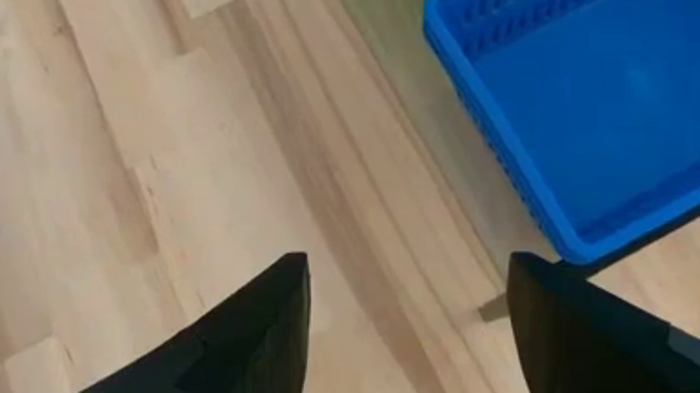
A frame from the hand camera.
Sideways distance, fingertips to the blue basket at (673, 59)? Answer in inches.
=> 5.2 in right
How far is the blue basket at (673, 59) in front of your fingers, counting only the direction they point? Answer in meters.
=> 0.173 m
